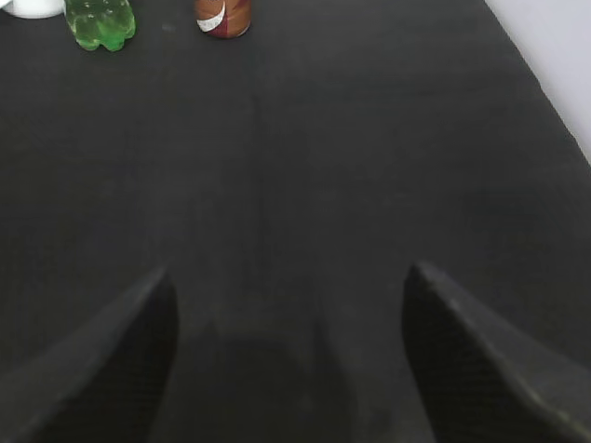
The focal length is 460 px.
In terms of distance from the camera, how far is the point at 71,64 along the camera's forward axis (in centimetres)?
40.2

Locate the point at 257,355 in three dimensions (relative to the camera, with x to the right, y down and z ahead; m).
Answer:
(-0.022, 0.077, 0.267)

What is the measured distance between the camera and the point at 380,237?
31.1 cm

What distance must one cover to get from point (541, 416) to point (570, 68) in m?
0.42

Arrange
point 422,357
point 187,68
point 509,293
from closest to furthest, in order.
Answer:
point 422,357, point 509,293, point 187,68

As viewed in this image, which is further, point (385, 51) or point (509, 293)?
point (385, 51)

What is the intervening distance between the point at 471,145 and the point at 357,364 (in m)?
0.20

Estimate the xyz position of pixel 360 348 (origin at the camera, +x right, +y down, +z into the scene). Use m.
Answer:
(0.038, 0.074, 0.270)

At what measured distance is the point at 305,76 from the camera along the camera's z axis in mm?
401

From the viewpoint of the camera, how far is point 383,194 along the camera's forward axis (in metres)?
0.33

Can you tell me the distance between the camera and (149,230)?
12.26 inches

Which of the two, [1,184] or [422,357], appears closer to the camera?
[422,357]

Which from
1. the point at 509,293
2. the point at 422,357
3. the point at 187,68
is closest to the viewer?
the point at 422,357

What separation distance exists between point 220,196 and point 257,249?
0.05 metres

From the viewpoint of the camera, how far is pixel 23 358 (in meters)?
0.26

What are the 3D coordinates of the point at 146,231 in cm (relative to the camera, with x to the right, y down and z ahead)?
(-10.1, 0.7, 31.1)

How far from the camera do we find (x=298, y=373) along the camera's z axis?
0.860ft

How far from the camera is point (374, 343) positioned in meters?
0.27

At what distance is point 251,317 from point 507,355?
0.706 ft

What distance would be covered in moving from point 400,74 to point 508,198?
0.15 m

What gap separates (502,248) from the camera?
0.31 m

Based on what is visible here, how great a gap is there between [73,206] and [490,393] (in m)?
0.31
